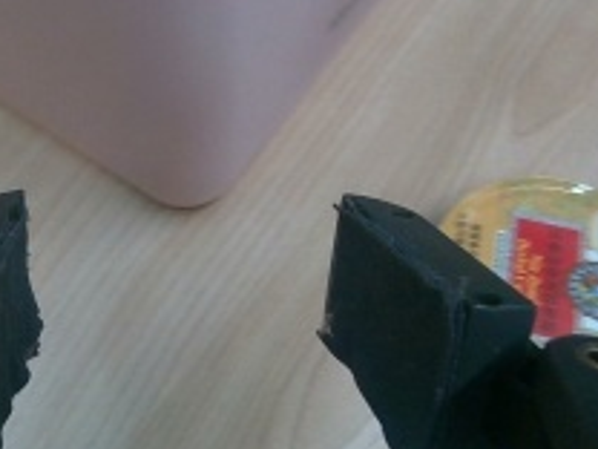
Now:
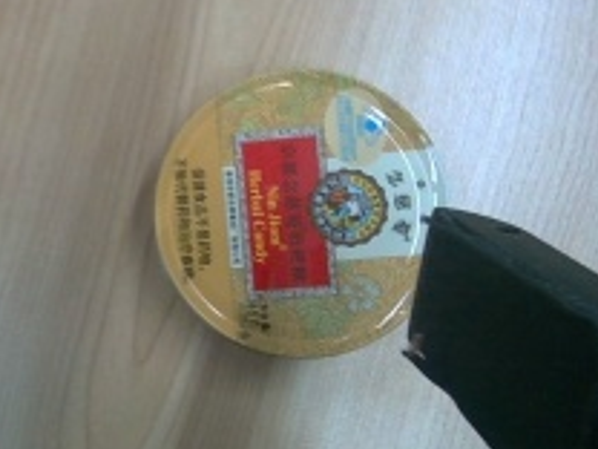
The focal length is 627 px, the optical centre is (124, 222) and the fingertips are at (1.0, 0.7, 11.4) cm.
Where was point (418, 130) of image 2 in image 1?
out of view
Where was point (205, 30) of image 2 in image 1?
[482, 149]
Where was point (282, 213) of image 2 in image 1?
[541, 277]
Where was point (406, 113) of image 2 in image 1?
out of view
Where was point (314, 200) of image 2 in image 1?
[571, 276]
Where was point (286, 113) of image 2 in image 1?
[558, 208]
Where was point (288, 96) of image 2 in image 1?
[562, 197]
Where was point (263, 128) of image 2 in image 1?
[537, 212]
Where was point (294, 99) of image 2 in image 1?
[567, 201]
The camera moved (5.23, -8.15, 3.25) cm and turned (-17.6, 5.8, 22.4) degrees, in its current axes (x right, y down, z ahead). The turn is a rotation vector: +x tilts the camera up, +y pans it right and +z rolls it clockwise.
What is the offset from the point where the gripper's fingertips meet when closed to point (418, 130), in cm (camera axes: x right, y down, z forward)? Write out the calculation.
Same point in image 1: out of view, so can't triangulate
Depth by eye ≈ 14.6 cm
Right of the camera = (x − centre x) × depth / focal length = (418 − 124) × 14.6 / 627 = 6.8 cm
Down from the camera = (y − centre y) × depth / focal length = (130 − 222) × 14.6 / 627 = -2.1 cm
Offset = (right, down, depth) − fingertips = (6.8, -2.1, 14.6) − (1.0, 0.7, 11.4) = (5.8, -2.8, 3.2) cm
Between the fingers? no
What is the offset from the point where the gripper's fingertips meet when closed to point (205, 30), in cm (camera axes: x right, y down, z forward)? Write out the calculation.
Same point in image 1: (482, 149)
Lens distortion: small
Without the rotation = (482, 149) rotated by (17.6, -5.8, -22.4) degrees = (344, -180)
Parallax in y = -180 − 30 = -210 px
Pixels from centre = -180 − 222 = -402 px
Depth = (focal length × move down − pixels from centre × move ahead) / parallax = (627 × (-8.15) − (-402) × 3.25) / (-210) = (-5110.05 − (-1306.5)) / (-210) = -3803.55 / (-210) = 18.1 cm
Right of the camera = (x − centre x) × depth / focal length = (205 − 124) × 18.1 / 627 = 2.3 cm
Down from the camera = (y − centre y) × depth / focal length = (30 − 222) × 18.1 / 627 = -5.5 cm
Offset = (right, down, depth) − fingertips = (2.3, -5.5, 18.1) − (1.0, 0.7, 11.4) = (1.3, -6.2, 6.7) cm
Between the fingers? no
